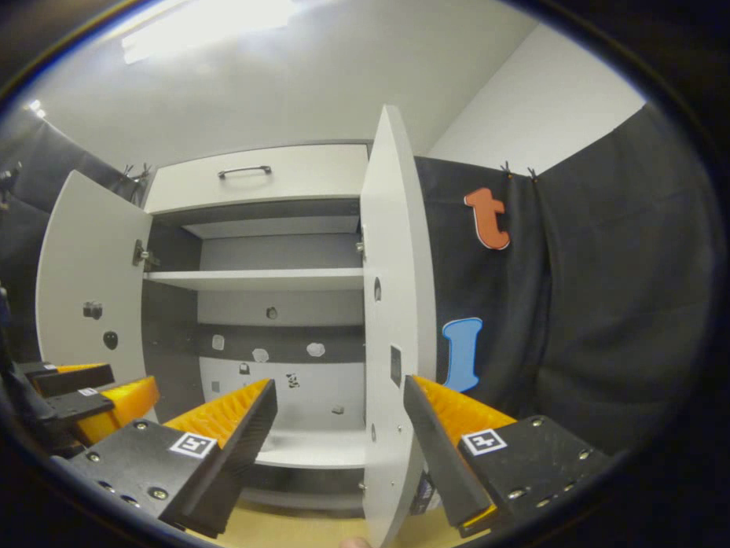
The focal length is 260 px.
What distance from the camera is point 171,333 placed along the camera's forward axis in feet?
1.588

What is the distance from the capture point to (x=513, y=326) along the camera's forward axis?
0.771m

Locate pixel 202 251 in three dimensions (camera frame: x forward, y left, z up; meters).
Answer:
(0.652, 0.501, 0.082)

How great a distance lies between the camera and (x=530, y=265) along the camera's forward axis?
80.2 cm

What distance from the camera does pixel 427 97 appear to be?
1.404 metres

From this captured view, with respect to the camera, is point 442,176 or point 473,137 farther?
point 473,137

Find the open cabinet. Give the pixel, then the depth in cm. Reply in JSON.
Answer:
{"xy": [259, 184], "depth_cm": 43.0}

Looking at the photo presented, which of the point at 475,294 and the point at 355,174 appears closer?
the point at 355,174

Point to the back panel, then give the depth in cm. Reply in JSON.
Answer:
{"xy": [283, 397], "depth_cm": 65.3}

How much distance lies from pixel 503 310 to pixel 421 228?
30.25 inches

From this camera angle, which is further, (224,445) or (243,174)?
(243,174)

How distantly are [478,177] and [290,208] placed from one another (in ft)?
2.574

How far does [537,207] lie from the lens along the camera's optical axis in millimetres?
862

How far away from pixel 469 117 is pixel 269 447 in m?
2.356

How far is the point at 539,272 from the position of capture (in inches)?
31.29

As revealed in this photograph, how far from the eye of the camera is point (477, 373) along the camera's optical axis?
746 mm

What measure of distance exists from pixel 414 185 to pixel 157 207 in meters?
0.538

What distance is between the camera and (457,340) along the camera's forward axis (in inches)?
29.76

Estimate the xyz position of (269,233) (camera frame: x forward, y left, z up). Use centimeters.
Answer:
(68.2, 27.8, 13.4)
